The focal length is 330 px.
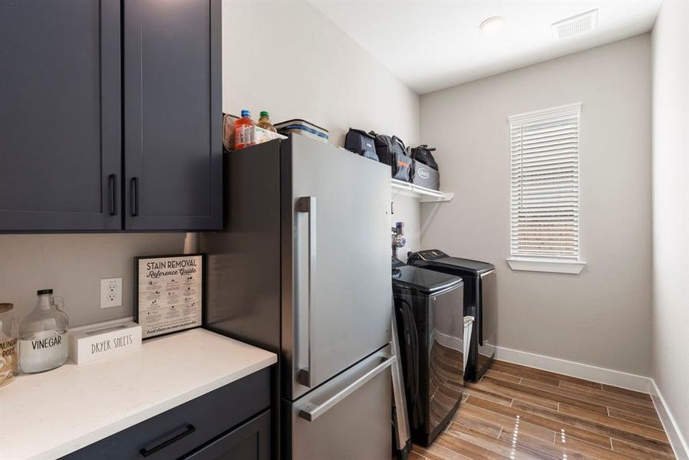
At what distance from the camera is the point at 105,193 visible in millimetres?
1027

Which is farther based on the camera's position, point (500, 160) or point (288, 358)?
point (500, 160)

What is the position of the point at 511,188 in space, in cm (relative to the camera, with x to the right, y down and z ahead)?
(157, -39, 305)

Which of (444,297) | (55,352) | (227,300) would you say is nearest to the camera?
(55,352)

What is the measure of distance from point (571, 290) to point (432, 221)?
1.38 metres

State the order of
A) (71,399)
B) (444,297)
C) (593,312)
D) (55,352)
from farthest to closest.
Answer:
(593,312) → (444,297) → (55,352) → (71,399)

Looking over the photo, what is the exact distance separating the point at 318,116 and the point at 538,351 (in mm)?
2786

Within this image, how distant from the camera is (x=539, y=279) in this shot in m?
2.94

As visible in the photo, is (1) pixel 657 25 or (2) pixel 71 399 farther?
(1) pixel 657 25

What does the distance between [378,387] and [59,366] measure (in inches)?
50.5

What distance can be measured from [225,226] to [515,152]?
2764mm

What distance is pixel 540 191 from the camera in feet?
9.58

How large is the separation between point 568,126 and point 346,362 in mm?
2799

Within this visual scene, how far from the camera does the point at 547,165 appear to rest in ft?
9.48

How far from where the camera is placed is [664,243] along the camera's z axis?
2088 millimetres

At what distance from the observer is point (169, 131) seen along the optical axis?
1182mm

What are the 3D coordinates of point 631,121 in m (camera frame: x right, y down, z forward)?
(2.25, -0.85, 2.55)

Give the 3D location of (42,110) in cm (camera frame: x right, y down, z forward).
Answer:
(-84, -33, 90)

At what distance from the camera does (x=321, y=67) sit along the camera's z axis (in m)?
2.30

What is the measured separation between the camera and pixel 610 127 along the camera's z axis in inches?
104

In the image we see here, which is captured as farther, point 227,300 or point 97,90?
point 227,300

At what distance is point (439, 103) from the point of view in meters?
3.48

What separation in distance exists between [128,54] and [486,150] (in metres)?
2.99
